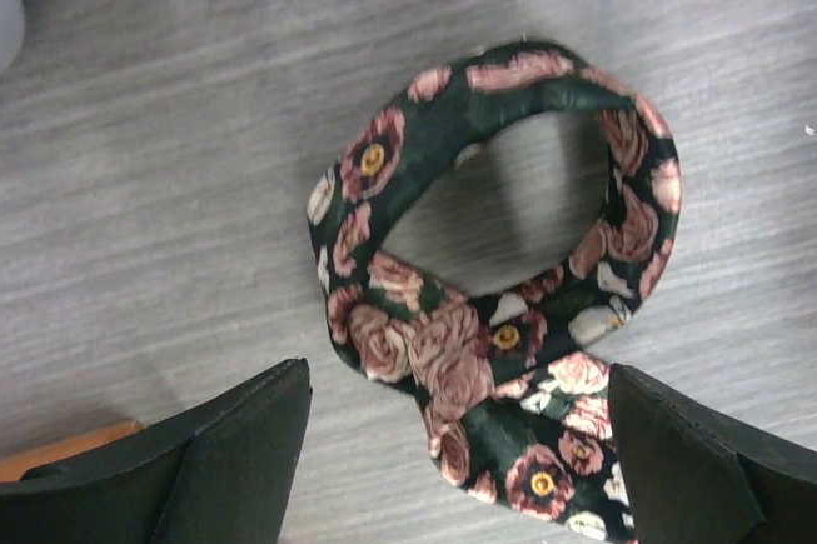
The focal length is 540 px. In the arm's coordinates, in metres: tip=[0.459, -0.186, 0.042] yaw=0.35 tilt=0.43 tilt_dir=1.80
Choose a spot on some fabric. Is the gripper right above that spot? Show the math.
Fabric: at (479, 353)
Spot straight below the gripper: (457, 368)
Gap right in the image ≈ 0.006 m
Gap up in the image ≈ 0.006 m
Image right, in the arm's axes = (cos(yaw), sin(yaw)) = (cos(0.35), sin(0.35)) = (0.939, 0.343)
Image up, in the arm's axes = (-sin(yaw), cos(yaw)) = (-0.343, 0.939)
Move = gap right × image right + gap up × image up = 0.006 × (0.939, 0.343) + 0.006 × (-0.343, 0.939) = (0.004, 0.008) m
Target = tip + move = (0.459, -0.186) + (0.004, 0.008) = (0.463, -0.178) m
Distance to move = √(0.004² + 0.008²) = 0.009 m
Lined up (within 0.02 m)? 0.009 < 0.02, so yes
